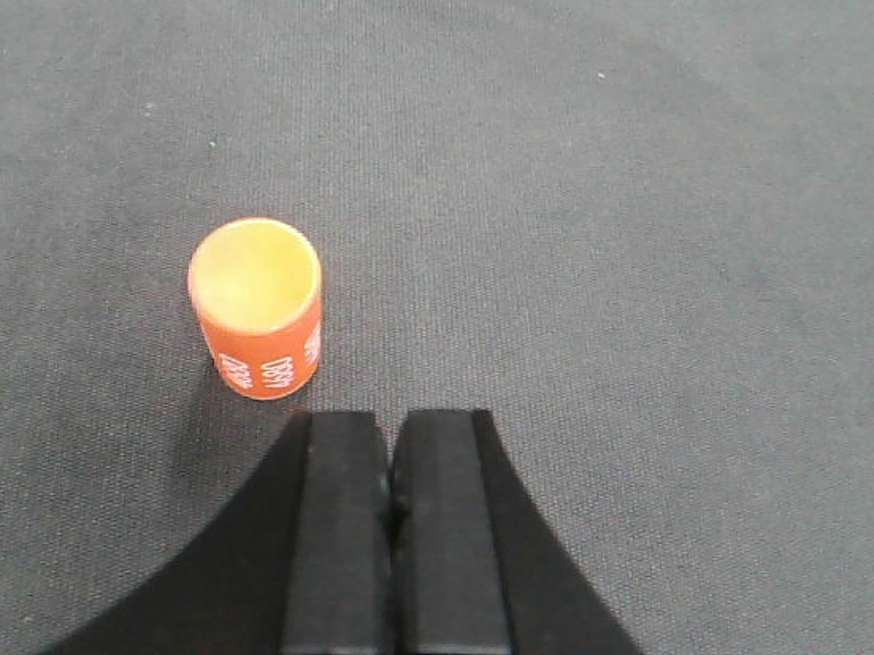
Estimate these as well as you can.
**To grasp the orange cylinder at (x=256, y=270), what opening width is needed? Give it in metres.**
Probably around 0.042 m.

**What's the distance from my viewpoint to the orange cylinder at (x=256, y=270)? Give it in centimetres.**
It's about 27.0 cm away.

